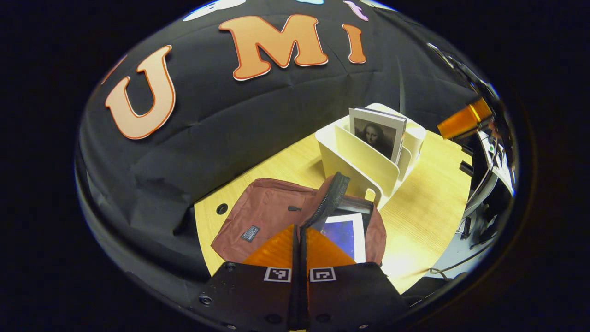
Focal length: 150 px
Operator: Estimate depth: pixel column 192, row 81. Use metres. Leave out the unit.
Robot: 0.255
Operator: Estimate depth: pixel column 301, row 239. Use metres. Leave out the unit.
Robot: 0.114
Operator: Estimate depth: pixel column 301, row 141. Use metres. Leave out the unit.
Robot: 0.698
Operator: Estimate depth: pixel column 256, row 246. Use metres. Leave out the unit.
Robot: 0.299
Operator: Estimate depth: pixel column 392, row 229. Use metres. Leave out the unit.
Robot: 0.296
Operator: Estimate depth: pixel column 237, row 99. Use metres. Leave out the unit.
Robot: 0.385
